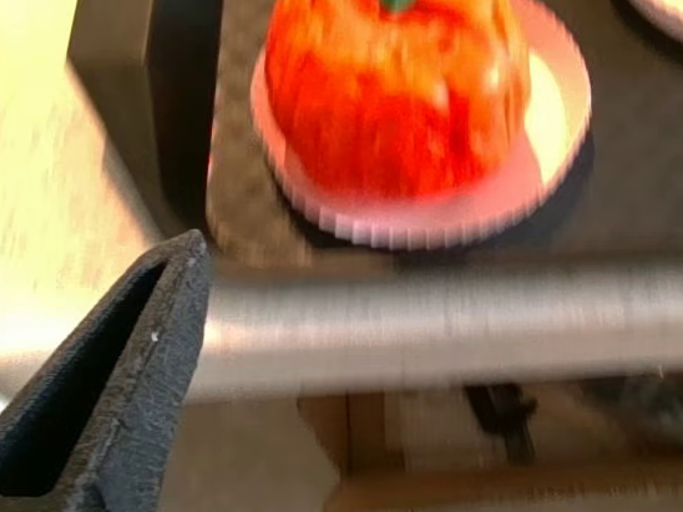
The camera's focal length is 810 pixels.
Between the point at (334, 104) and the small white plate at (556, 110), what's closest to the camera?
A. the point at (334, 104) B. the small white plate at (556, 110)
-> A
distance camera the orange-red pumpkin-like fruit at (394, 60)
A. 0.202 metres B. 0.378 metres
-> A
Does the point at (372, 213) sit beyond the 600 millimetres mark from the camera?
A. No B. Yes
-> A
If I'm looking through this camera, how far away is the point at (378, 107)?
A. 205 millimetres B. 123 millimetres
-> A
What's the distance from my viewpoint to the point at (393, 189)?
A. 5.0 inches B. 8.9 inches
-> B
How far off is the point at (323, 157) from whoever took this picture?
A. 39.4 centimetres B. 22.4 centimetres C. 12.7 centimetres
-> B
